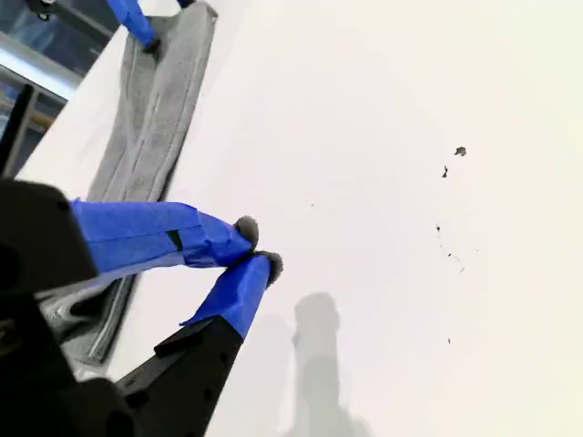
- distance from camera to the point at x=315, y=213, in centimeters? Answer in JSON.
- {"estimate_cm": 19.6}
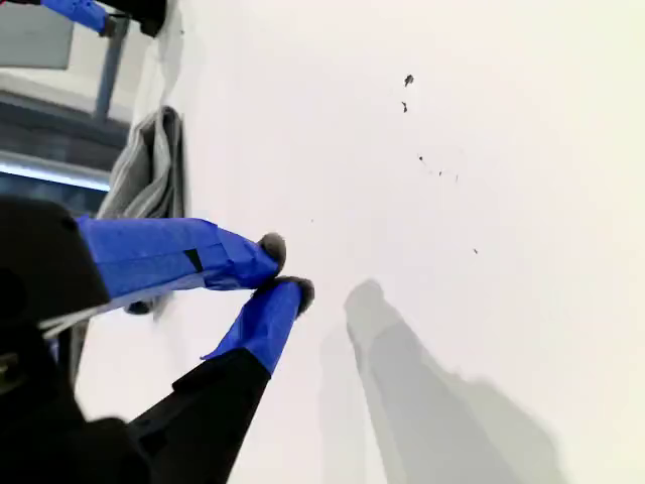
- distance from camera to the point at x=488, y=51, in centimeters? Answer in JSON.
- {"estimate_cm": 13.4}
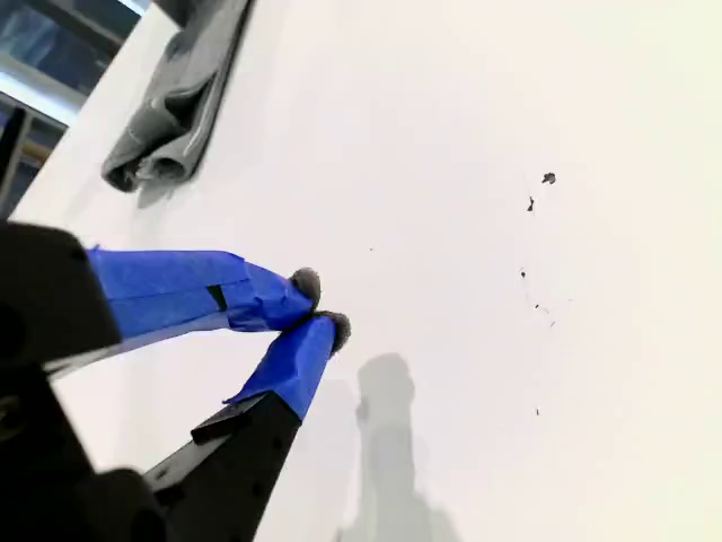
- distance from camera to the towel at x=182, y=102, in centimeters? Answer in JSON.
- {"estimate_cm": 36.9}
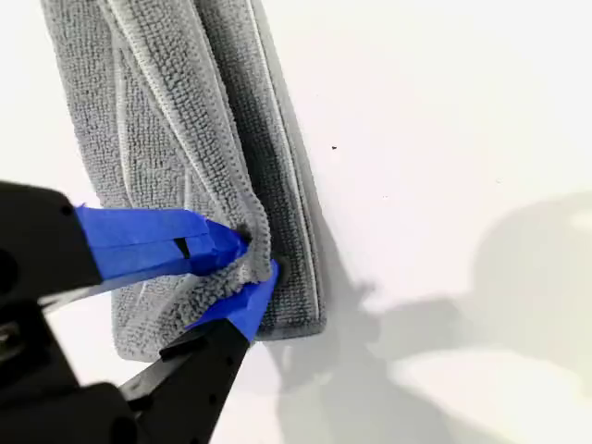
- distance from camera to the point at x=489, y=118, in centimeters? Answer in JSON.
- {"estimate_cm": 11.7}
